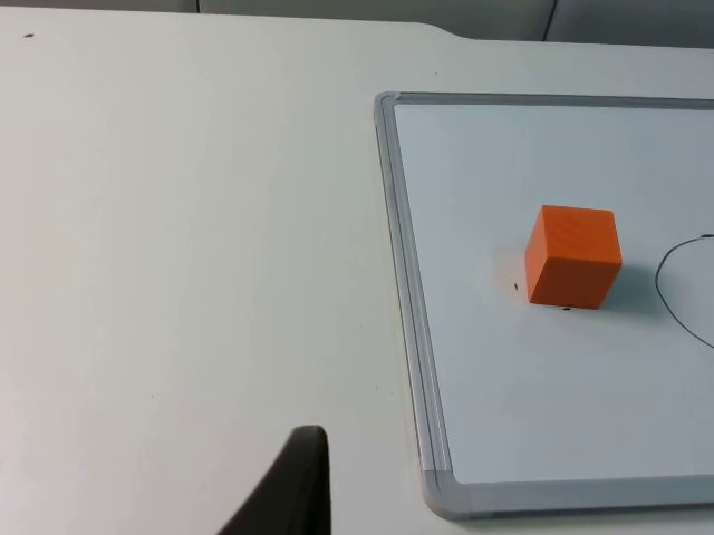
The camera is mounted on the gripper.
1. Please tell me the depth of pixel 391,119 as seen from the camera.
About 60.7 cm from the camera.
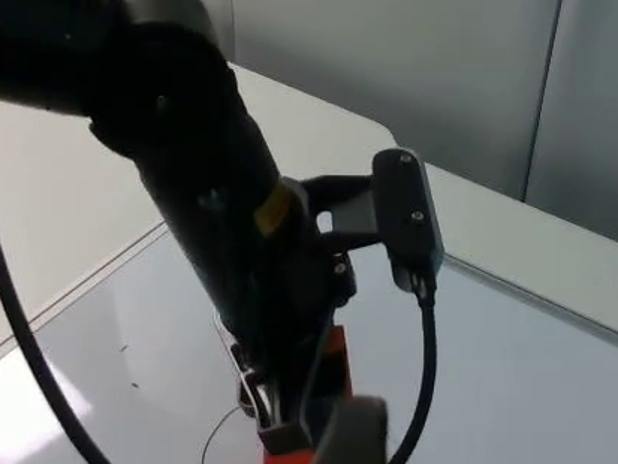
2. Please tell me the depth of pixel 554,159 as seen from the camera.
About 85.9 cm from the camera.
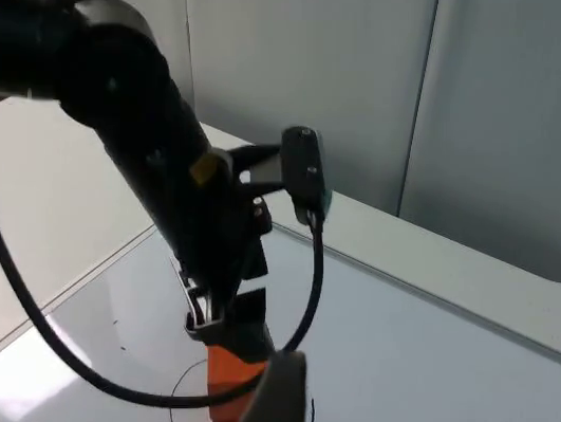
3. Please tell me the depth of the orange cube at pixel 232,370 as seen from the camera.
About 50.8 cm from the camera.
